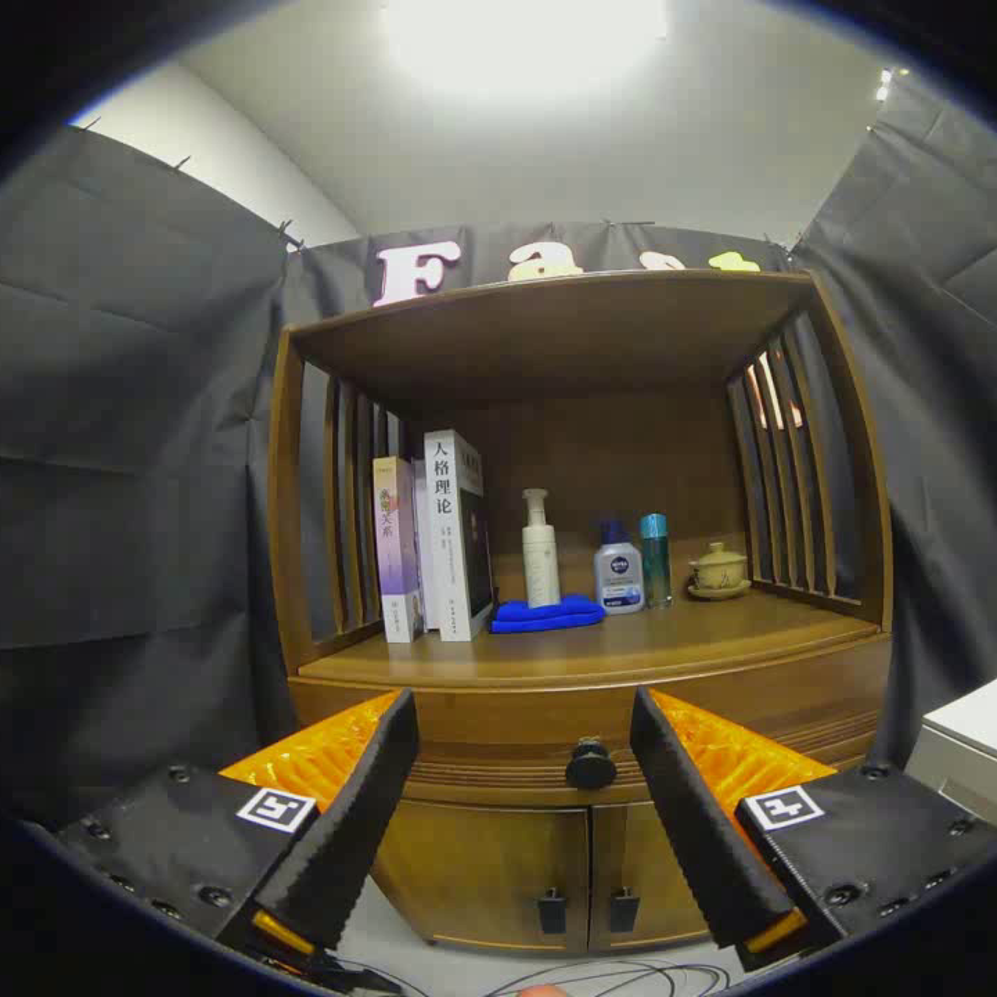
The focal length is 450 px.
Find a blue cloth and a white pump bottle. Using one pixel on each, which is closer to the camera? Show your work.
Blue cloth: pixel (573, 614), depth ≈ 51.4 cm
White pump bottle: pixel (537, 535), depth ≈ 57.9 cm
Comparison: 51.4 < 57.9
Closer to the camera: blue cloth
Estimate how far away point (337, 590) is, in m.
0.45
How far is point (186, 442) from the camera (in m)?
0.74
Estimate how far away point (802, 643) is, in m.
0.32
